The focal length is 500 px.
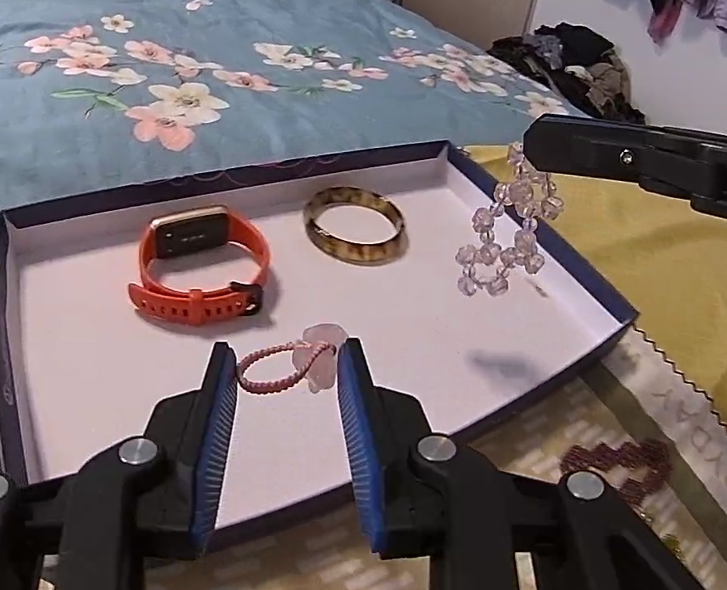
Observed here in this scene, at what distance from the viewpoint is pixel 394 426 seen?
93 mm

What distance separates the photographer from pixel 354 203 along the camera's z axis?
0.317 metres

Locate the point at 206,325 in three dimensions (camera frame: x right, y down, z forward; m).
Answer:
(-0.073, 0.015, 0.225)

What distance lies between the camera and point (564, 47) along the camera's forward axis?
1.490 meters

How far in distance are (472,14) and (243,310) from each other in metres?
2.293

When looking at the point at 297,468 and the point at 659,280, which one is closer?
the point at 297,468

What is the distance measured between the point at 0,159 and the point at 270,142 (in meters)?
0.274

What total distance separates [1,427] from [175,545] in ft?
0.378

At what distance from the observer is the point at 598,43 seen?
1472 millimetres

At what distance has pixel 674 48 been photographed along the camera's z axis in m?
1.298

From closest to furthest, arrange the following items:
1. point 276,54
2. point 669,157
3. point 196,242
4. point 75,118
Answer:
1. point 669,157
2. point 196,242
3. point 75,118
4. point 276,54

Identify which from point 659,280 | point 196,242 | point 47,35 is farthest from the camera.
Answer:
point 47,35

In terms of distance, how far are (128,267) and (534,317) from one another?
0.742 feet

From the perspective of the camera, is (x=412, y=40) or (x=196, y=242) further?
(x=412, y=40)

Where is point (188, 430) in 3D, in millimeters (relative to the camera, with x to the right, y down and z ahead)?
(-31, 26, 85)

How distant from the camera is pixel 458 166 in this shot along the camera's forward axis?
34.5cm

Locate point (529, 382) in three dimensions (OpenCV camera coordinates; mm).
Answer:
(85, 46, 242)

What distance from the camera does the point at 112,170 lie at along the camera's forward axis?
1.316 feet

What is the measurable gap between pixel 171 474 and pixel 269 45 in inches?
34.02

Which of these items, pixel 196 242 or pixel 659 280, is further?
pixel 659 280

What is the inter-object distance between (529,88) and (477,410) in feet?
2.639

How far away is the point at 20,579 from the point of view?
0.054m

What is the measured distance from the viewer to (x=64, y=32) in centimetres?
57.3
